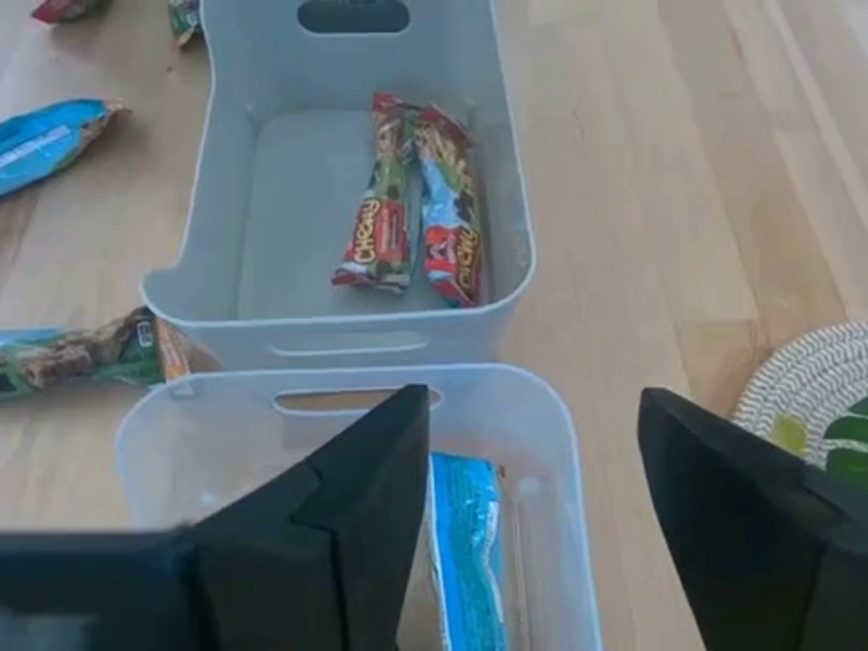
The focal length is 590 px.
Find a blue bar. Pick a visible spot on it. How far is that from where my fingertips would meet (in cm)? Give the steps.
Where the fingertips would meet: pixel (543, 425), depth: about 10.9 cm
Blue bar: pixel (467, 543), depth: about 21.9 cm
Forward = object depth - fingertip depth = 21.9 - 10.9 = 11.0 cm
Right of the fingertips: about -1.8 cm
Down from the fingertips: about 6.3 cm
Distance = sqrt(forward^2 + right^2 + down^2) = sqrt(11.0^2 + (-1.8)^2 + 6.3^2) = 12.8 cm
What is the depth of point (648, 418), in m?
0.103
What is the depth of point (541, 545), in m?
0.238
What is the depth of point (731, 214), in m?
0.333
